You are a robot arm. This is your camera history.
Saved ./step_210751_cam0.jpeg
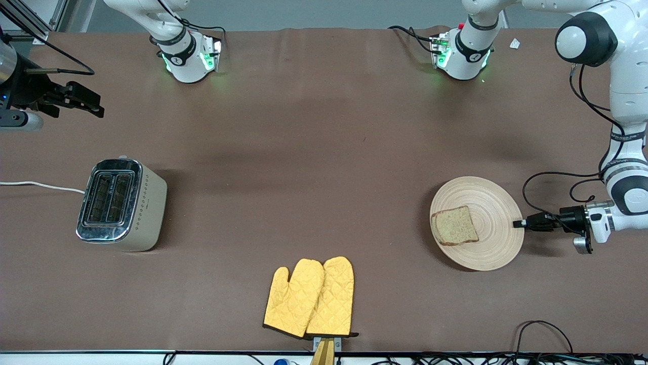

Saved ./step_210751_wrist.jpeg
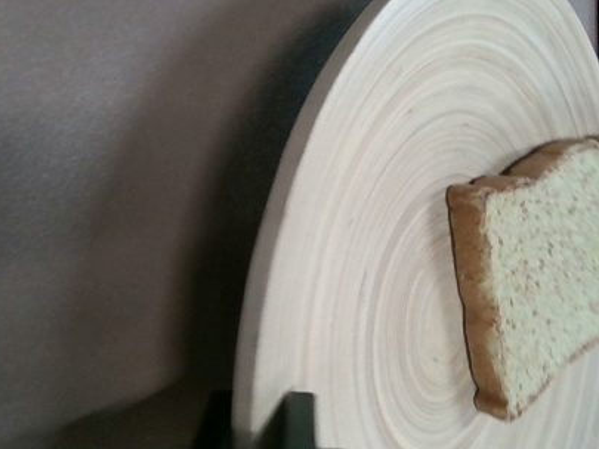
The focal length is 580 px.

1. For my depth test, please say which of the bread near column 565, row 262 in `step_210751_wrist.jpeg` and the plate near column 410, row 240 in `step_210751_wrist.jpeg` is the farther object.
bread
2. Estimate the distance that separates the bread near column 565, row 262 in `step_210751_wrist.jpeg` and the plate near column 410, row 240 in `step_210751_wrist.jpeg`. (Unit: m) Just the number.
0.114
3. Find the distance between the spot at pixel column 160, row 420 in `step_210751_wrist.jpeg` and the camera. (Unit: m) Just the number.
0.158
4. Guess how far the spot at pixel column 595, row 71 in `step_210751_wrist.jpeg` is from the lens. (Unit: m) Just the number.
0.318
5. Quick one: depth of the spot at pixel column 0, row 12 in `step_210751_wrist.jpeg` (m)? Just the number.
0.122
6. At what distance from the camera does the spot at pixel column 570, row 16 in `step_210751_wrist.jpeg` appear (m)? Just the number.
0.283
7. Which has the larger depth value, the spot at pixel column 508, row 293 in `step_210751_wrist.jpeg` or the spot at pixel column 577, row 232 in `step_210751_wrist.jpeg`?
spot at pixel column 577, row 232 in `step_210751_wrist.jpeg`
